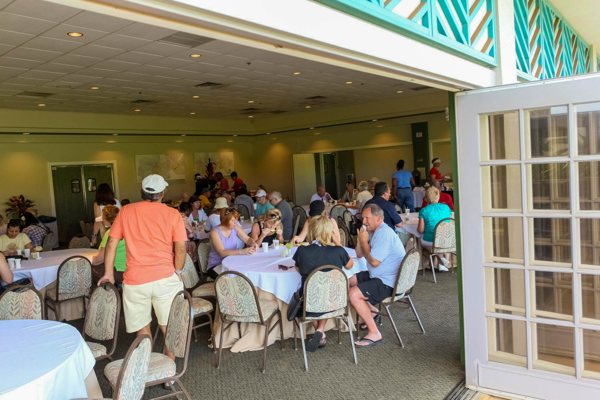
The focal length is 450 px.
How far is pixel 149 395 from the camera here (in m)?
3.59

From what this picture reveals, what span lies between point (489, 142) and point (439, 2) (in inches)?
43.1

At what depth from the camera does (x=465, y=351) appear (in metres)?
3.51

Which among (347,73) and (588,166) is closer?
(588,166)

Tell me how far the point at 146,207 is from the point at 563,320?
3198 millimetres

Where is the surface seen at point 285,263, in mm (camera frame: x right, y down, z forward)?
(-145, 645, 4613)

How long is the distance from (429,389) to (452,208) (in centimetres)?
444

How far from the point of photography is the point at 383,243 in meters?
4.28

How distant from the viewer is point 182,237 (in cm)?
382

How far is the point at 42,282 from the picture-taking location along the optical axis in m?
5.27

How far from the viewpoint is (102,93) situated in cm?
932

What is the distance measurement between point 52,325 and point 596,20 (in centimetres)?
879

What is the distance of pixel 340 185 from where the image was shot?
50.4 ft

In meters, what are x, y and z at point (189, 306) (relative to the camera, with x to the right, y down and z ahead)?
(-0.71, 0.69, 2.92)

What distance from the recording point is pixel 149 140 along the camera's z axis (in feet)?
45.6

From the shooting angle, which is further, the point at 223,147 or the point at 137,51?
the point at 223,147

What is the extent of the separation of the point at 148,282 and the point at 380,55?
2.52 m

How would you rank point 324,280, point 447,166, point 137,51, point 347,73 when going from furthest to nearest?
1. point 447,166
2. point 347,73
3. point 137,51
4. point 324,280

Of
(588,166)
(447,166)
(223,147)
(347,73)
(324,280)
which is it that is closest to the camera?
(588,166)

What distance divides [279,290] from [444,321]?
187 centimetres

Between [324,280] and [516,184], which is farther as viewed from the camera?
[324,280]

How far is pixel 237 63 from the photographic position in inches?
291

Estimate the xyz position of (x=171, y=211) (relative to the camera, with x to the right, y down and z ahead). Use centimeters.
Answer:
(-108, 10, 380)
